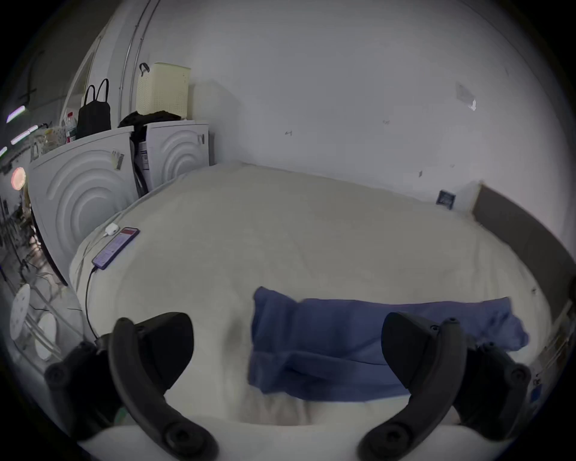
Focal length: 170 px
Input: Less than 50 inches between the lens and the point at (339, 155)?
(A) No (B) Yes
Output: B
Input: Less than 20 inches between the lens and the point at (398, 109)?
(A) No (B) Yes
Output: A
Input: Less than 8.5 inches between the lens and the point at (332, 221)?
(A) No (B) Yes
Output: A
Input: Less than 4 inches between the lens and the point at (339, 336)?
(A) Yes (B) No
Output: B
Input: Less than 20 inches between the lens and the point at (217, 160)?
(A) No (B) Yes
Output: A
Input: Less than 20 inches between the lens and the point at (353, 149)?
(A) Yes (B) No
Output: B
